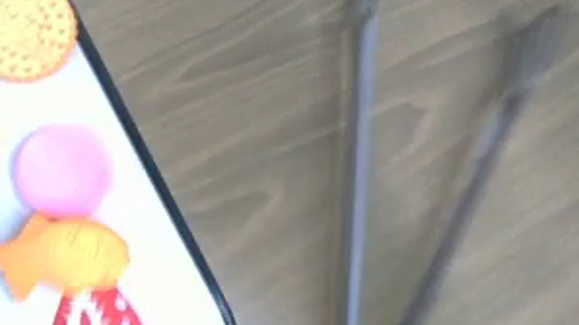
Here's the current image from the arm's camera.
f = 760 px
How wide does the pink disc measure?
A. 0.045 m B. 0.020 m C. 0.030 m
A
